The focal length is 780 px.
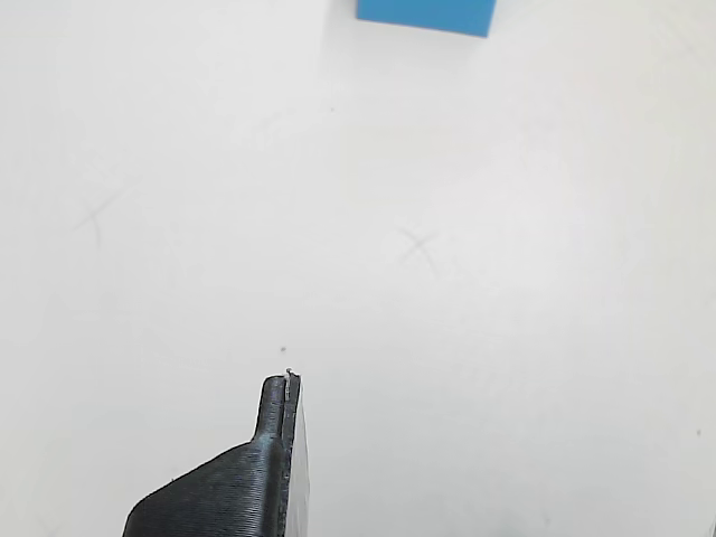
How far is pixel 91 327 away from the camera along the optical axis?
0.220 meters

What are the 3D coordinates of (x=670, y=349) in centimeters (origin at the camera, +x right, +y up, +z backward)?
(9.4, -2.5, -23.1)

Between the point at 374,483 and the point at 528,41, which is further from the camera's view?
the point at 528,41

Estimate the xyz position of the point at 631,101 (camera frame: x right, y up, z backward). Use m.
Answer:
(0.095, 0.064, -0.269)

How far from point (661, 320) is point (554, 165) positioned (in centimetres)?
6.4

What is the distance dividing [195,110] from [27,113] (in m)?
0.066

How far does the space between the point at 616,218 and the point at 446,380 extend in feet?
0.269

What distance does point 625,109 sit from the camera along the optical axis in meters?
0.267

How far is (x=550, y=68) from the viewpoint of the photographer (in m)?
0.271

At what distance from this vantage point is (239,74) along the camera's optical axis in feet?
0.850

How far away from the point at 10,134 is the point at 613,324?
0.714 feet

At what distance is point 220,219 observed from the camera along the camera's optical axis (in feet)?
0.777

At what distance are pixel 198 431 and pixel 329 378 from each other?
41 mm

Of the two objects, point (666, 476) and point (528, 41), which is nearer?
point (666, 476)

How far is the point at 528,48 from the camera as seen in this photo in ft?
0.899

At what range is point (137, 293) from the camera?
225 millimetres

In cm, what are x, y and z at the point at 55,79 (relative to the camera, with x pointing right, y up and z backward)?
(-12.0, 7.1, -25.4)

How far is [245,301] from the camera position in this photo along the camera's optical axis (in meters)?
0.227

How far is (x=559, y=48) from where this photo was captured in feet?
0.904
